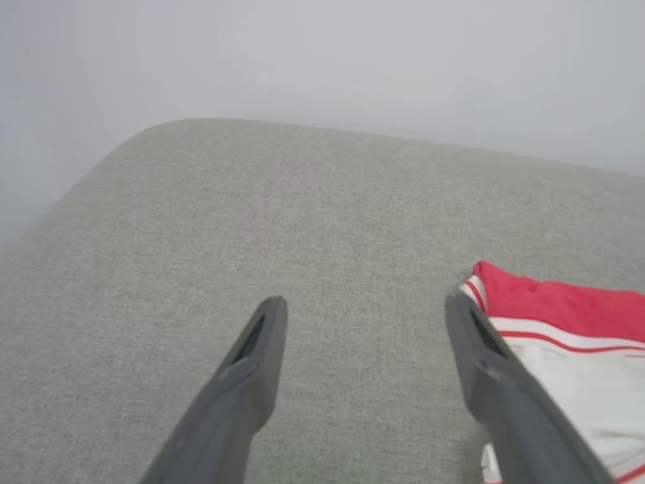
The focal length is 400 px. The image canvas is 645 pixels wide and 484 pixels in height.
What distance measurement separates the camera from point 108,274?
266 mm

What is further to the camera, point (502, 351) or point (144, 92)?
point (144, 92)

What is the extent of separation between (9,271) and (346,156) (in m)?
0.254

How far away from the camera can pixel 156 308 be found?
0.798 feet

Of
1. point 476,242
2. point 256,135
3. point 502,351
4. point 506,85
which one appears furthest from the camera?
point 506,85

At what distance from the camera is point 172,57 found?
0.543m

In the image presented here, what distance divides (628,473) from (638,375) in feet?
0.163

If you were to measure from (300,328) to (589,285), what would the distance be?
0.180m

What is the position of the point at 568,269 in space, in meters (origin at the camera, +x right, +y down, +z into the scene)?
(0.160, 0.017, 0.239)

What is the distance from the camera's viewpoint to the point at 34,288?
0.858ft

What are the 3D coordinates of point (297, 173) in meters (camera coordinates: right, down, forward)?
(-0.020, -0.057, 0.337)

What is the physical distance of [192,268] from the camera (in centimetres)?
26.4

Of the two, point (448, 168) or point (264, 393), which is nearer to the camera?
point (264, 393)

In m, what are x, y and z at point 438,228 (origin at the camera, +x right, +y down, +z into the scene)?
(0.083, -0.010, 0.275)

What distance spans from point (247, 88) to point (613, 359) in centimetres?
52.1

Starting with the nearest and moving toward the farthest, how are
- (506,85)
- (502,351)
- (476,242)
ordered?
(502,351) → (476,242) → (506,85)

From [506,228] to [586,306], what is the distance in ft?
0.252

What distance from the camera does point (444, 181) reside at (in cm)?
31.5

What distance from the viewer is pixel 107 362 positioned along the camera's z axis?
0.220 m

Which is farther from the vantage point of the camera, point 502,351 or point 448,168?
point 448,168

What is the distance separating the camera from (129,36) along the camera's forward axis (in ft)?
1.751

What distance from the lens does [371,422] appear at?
188 mm

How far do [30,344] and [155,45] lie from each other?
438 mm
